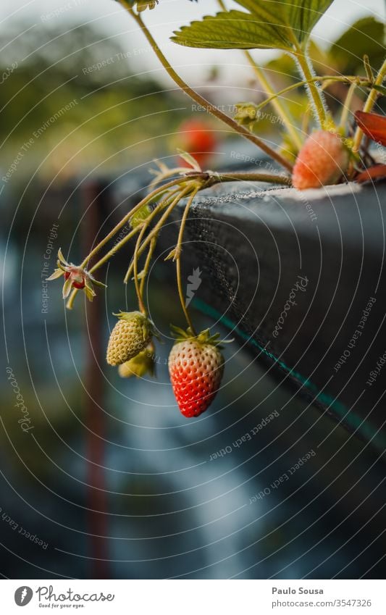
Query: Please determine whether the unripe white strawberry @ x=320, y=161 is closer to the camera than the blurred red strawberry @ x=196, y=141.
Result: Yes
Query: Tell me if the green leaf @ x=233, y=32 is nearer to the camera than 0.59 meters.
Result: Yes
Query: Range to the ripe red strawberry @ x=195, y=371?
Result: 0.396 meters
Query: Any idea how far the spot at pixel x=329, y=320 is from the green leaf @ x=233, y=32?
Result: 0.144 meters
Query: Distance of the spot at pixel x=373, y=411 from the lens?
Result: 0.348 meters
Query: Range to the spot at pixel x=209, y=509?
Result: 0.705 meters
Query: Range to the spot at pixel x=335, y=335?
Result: 0.332 meters
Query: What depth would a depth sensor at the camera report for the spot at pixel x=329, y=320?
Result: 0.330 meters
